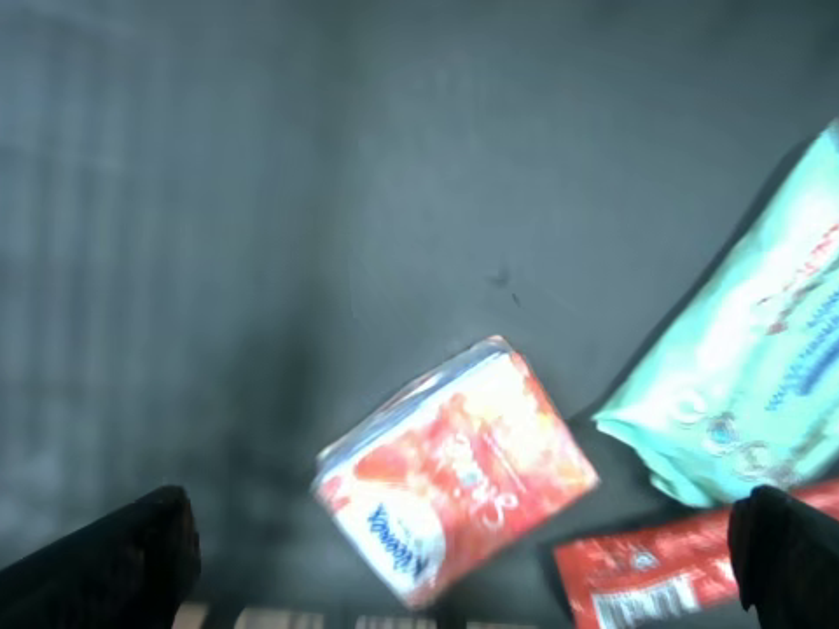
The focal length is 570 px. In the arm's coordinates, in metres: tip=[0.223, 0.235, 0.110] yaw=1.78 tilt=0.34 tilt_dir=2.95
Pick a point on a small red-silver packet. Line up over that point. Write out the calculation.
Small red-silver packet: at (460, 465)
Going straight down, the gripper lands at: (435, 399)
Error right in the picture ≈ 0.007 m
Error up in the picture ≈ -0.020 m
Picture right, in the arm's axes = (cos(yaw), sin(yaw)) = (cos(1.78), sin(1.78)) = (-0.208, 0.978)
Picture up, in the arm's axes = (-sin(yaw), cos(yaw)) = (-0.978, -0.208)
Move = error right × picture right + error up × picture up = 0.007 × (-0.208, 0.978) + (-0.020) × (-0.978, -0.208) = (0.018, 0.011) m
New position = tip + move = (0.223, 0.235) + (0.018, 0.011) = (0.241, 0.246) m
Length of the move = √(0.018² + 0.011²) = 0.021 m
Already lined up (within 0.02 m)? 0.021 ≥ 0.02, so no
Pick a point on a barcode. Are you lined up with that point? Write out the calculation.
Barcode: at (663, 601)
Going straight down, the gripper lands at: (435, 399)
Error right in the picture ≈ 0.073 m
Error up in the picture ≈ -0.071 m
Picture right, in the arm's axes = (cos(yaw), sin(yaw)) = (cos(1.78), sin(1.78)) = (-0.208, 0.978)
Picture up, in the arm's axes = (-sin(yaw), cos(yaw)) = (-0.978, -0.208)
Move = error right × picture right + error up × picture up = 0.073 × (-0.208, 0.978) + (-0.071) × (-0.978, -0.208) = (0.054, 0.086) m
New position = tip + move = (0.223, 0.235) + (0.054, 0.086) = (0.277, 0.321) m
Length of the move = √(0.054² + 0.086²) = 0.102 m
Lined up (within 0.02 m)? 0.102 ≥ 0.02, so no
